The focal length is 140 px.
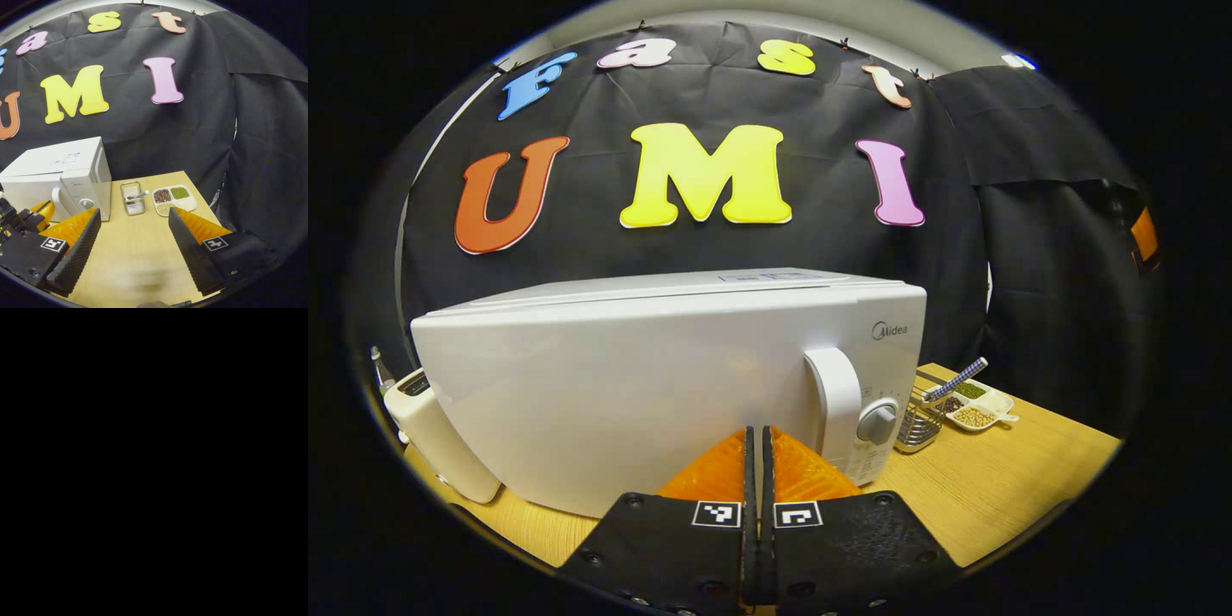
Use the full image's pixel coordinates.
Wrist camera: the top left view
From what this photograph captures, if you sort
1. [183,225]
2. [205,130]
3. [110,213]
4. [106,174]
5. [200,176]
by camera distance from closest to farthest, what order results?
1. [183,225]
2. [110,213]
3. [106,174]
4. [205,130]
5. [200,176]

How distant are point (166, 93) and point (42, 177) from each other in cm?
66.7

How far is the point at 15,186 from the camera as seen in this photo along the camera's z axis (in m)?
0.258

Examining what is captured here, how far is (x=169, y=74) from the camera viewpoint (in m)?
0.594

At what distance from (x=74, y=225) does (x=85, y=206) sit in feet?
1.004

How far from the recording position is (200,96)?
2.226 feet

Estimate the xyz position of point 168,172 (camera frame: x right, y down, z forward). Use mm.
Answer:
(90, 126, 836)

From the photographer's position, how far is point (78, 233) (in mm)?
75

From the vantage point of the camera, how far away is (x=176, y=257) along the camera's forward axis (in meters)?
0.280

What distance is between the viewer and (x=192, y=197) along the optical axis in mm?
510

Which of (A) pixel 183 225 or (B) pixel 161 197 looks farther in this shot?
(B) pixel 161 197

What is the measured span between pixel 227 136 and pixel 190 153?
0.303 metres

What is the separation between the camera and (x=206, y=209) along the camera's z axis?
1.485 ft

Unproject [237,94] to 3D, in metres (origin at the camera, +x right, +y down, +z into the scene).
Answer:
(0.527, -0.402, 0.644)

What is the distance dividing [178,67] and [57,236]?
2.645 feet

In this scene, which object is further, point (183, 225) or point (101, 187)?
point (101, 187)

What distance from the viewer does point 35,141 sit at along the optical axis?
1.734 ft
